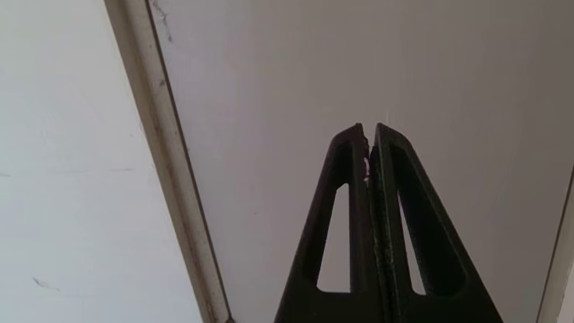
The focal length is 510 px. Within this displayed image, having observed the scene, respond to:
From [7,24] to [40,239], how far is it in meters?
0.332

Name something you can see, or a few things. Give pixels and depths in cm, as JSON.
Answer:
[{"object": "grey-white panel door", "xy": [369, 15], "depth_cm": 57.4}]

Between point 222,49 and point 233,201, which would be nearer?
point 222,49

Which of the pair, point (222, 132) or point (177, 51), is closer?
point (177, 51)

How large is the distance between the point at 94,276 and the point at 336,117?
462mm

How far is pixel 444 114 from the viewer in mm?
631

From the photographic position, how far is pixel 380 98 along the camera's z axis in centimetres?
62.9

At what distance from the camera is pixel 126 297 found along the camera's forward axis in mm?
836

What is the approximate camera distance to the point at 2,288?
853 millimetres

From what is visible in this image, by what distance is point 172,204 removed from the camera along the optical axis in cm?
73.8

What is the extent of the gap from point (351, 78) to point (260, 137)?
14.7 centimetres

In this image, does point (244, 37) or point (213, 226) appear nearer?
point (244, 37)

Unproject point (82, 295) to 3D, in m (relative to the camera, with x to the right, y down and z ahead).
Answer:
(-0.326, 0.215, 0.844)

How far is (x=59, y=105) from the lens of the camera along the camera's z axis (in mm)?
646

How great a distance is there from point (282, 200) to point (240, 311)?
0.258 m

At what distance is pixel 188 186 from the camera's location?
29.14 inches

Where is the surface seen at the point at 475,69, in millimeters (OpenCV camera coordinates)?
(227, -111, 594)

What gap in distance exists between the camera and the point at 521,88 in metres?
0.601
